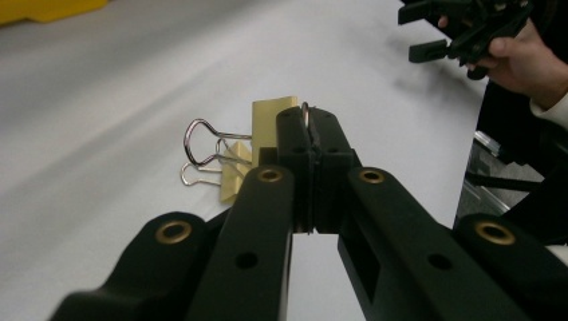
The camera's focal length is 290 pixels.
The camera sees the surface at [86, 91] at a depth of 20.6 centimetres.
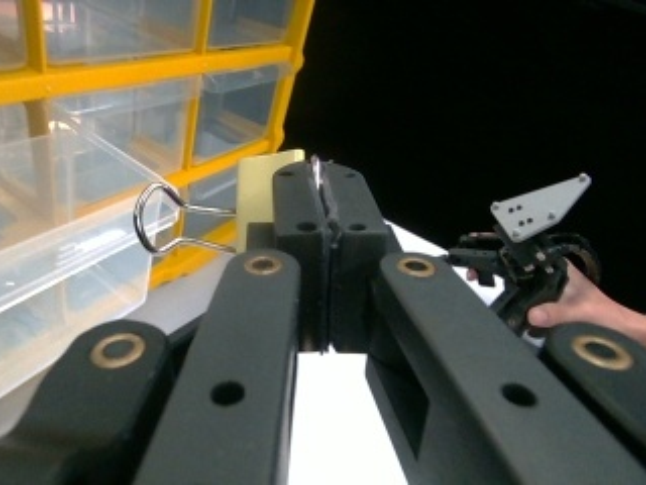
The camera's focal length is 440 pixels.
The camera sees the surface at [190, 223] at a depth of 41.6 centimetres.
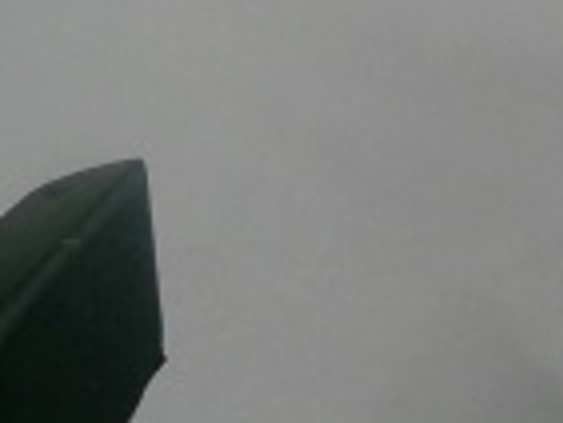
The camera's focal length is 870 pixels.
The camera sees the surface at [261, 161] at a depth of 16.6 centimetres.
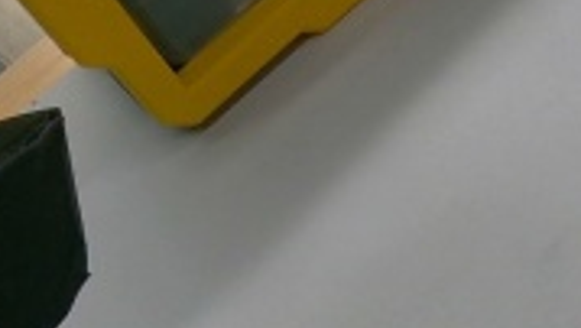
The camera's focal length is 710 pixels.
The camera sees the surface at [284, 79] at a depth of 29.9 centimetres.
